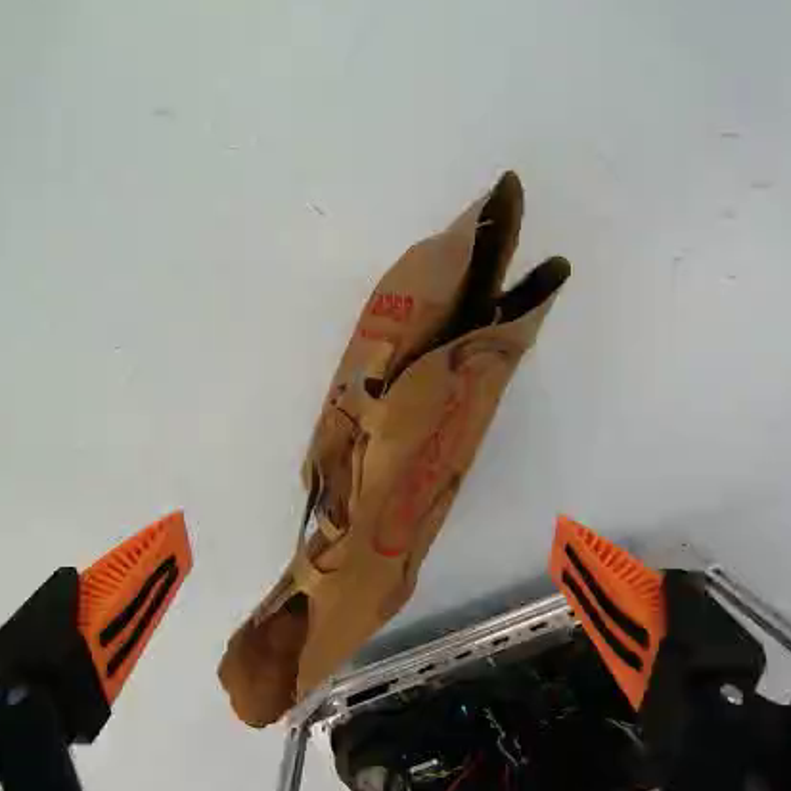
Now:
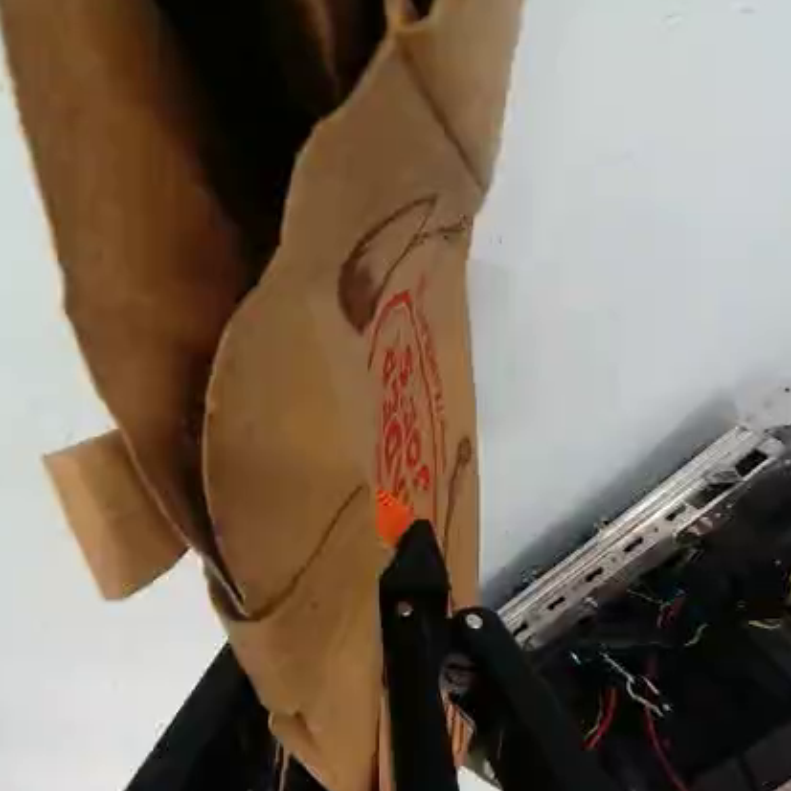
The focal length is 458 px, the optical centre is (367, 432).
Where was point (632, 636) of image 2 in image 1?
[514, 698]
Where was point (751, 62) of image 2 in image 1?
[723, 307]
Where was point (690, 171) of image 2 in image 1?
[660, 364]
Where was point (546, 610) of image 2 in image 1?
[455, 658]
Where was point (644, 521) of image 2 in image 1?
[552, 610]
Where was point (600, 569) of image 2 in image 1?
[506, 638]
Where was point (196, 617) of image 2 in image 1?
hidden
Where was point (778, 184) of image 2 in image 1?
[720, 396]
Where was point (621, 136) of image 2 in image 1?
[620, 323]
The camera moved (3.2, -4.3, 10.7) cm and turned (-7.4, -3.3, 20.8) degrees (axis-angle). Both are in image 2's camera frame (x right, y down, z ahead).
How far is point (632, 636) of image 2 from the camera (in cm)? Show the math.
Match in image 1: (514, 698)
Lens distortion: small
Corrected for the turn = (514, 698) rotated by (7.4, 3.3, -20.8) degrees = (607, 561)
Parallax in y = 561 - 636 = -75 px
Pixels from centre = 561 - 432 = 129 px
Depth = (focal length * move down - pixels from centre * move ahead) / parallax = (458 * (-4.3) - 129 * 10.7) / (-75) = (-1969.4 - 1380.3) / (-75) = -3349.7 / (-75) = 44.7 cm
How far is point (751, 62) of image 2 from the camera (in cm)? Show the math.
Match in image 1: (723, 307)
Lens distortion: too large to triangulate
Estimated depth ~ 38.4 cm
